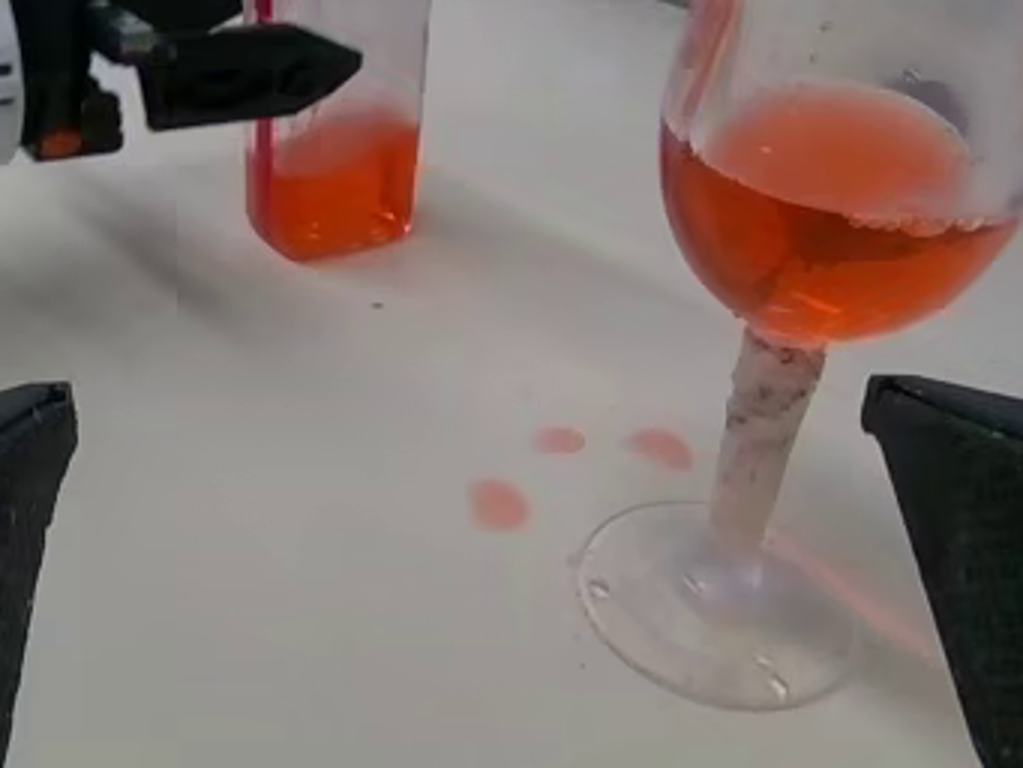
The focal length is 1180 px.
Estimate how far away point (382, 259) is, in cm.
43.1
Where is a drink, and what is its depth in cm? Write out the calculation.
Position in the image: (820, 220)
Edges: (691, 261), (971, 160)
Size in the image = √((971 - 691)² + (261 - 160)²) = 298 px
True size ≈ 5.4 cm
Depth = focal length · true size / size in the image = 1180 · 5.4 / 298 = 21.4 cm
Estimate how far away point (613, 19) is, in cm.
69.1
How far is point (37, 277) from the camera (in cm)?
40.7
